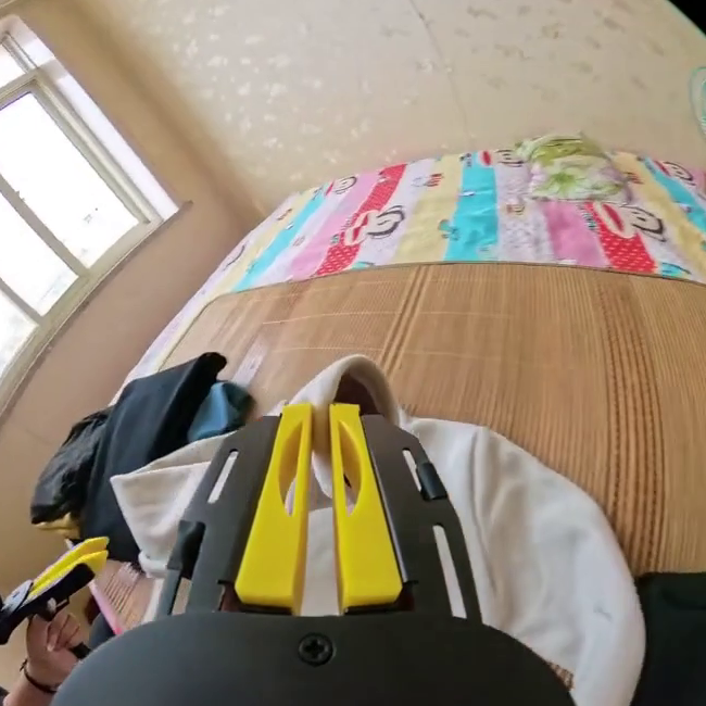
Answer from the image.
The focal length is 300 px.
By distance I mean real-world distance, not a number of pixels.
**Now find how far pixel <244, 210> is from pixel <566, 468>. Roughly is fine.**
roughly 235 centimeters

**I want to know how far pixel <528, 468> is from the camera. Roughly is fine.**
roughly 33 centimeters

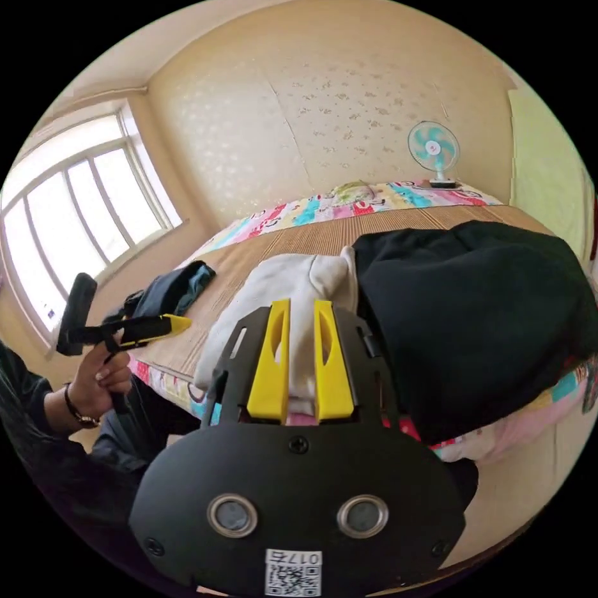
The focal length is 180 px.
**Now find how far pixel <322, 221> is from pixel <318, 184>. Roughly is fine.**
roughly 96 centimeters

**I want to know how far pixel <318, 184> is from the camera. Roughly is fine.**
roughly 166 centimeters

